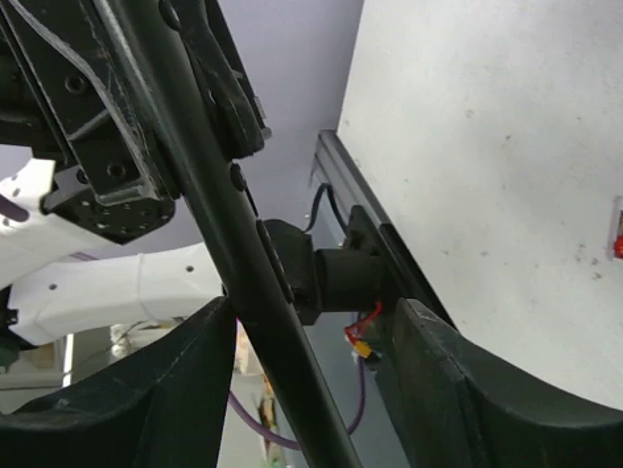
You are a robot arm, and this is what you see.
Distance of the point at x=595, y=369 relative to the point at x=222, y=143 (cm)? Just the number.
23.4
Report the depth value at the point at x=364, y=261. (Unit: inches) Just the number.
19.8
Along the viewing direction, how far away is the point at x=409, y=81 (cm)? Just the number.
47.9
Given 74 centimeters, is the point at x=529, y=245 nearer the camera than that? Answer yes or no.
yes
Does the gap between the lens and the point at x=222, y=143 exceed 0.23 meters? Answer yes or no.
no
